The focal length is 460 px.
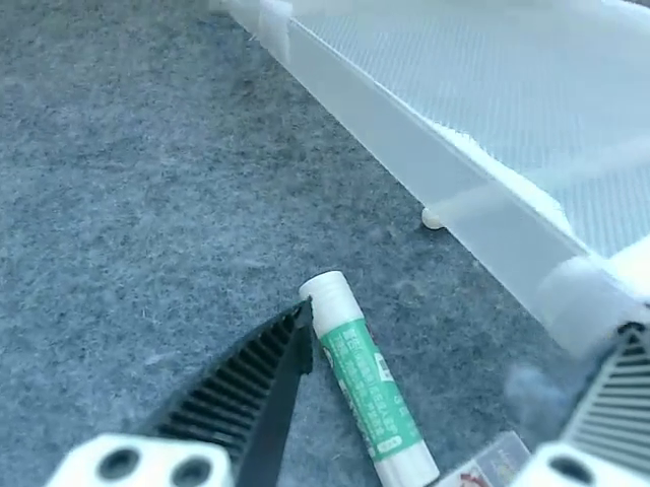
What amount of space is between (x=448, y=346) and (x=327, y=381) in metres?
0.051

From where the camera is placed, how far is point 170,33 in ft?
0.849

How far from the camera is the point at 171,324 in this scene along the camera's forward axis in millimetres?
195

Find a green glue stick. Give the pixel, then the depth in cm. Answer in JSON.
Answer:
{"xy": [361, 380], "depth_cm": 16.9}

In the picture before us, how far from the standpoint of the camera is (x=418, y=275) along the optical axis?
7.75 inches

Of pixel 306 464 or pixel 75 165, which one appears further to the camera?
pixel 75 165

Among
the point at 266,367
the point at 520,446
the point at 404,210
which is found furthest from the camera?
the point at 404,210

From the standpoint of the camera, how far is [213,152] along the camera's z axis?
22.7 centimetres

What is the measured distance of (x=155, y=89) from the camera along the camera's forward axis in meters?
0.244

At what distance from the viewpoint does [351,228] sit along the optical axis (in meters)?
0.207

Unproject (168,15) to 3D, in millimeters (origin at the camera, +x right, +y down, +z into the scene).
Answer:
(-91, -130, 264)

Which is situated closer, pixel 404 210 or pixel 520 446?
pixel 520 446

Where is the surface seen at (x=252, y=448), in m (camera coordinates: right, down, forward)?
(-0.014, 0.038, 0.085)

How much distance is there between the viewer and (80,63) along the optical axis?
254 millimetres

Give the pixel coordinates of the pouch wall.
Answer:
(457, 194)

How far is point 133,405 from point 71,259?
74 millimetres

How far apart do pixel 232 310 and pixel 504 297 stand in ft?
0.375

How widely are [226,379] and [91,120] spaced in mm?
196

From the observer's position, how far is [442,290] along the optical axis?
0.194 metres
